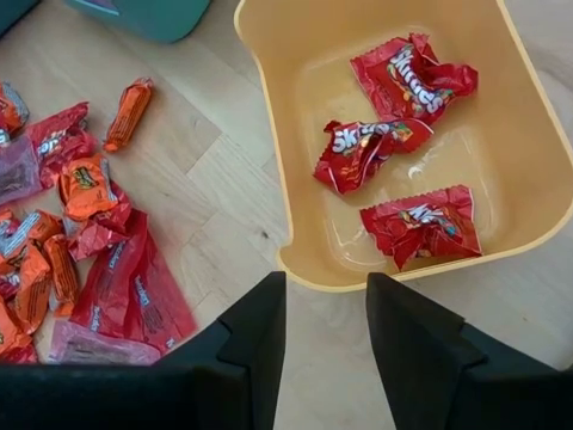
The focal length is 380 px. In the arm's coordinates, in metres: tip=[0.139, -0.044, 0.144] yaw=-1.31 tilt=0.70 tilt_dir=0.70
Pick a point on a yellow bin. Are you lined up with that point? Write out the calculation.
Yellow bin: at (498, 149)
Spot straight below the gripper: (388, 304)
Error right in the image ~ 0.074 m
Error up in the image ~ 0.091 m
Image right, in the arm's axes = (cos(yaw), sin(yaw)) = (cos(-1.31), sin(-1.31)) = (0.258, -0.966)
Image up, in the arm's axes = (-sin(yaw), cos(yaw)) = (0.966, 0.258)
Move = error right * image right + error up * image up = 0.074 * (0.258, -0.966) + 0.091 * (0.966, 0.258) = (0.107, -0.048) m
Target = tip + move = (0.139, -0.044) + (0.107, -0.048) = (0.246, -0.092) m
Length of the move = sqrt(0.107**2 + (-0.048)**2) = 0.117 m
Lined up (within 0.02 m)? 0.117 >= 0.02, so no
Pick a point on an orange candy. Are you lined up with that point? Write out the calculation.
Orange candy: at (137, 94)
Spot straight below the gripper: (388, 304)
Error right in the image ~ -0.205 m
Error up in the image ~ 0.183 m
Image right, in the arm's axes = (cos(yaw), sin(yaw)) = (cos(-1.31), sin(-1.31)) = (0.258, -0.966)
Image up, in the arm's axes = (-sin(yaw), cos(yaw)) = (0.966, 0.258)
Move = error right * image right + error up * image up = -0.205 * (0.258, -0.966) + 0.183 * (0.966, 0.258) = (0.124, 0.245) m
Target = tip + move = (0.139, -0.044) + (0.124, 0.245) = (0.263, 0.201) m
Length of the move = sqrt(0.124**2 + 0.245**2) = 0.275 m
Lined up (within 0.02 m)? 0.275 >= 0.02, so no
